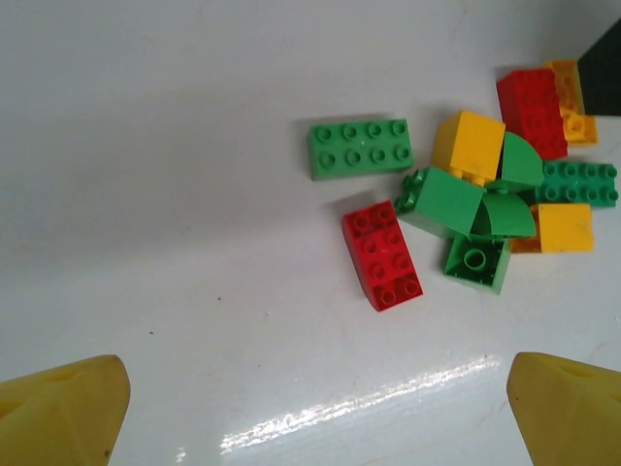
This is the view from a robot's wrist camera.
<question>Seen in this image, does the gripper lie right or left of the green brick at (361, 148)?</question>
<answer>left</answer>
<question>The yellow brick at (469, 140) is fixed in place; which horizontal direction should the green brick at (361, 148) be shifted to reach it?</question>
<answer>right</answer>
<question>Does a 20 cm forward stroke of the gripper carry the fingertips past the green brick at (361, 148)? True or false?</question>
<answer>true</answer>
